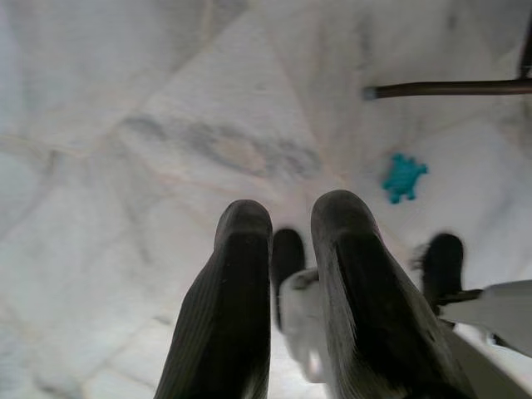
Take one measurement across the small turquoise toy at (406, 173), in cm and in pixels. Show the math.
Actual size ~ 9.2 cm
Edge pixels: (397, 203), (412, 157)
Size in the image = sqrt((412 - 397)**2 + (203 - 157)**2) = 48 px
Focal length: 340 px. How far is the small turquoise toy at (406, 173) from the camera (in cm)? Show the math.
Distance = focal length * actual size / size in the image = 340 * 9.2 / 48 = 65.2 cm
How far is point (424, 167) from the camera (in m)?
0.635
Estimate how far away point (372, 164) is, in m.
0.650
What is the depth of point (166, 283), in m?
0.652
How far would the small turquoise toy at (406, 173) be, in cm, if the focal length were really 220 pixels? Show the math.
Distance = focal length * actual size / size in the image = 220 * 9.2 / 48 = 42.2 cm
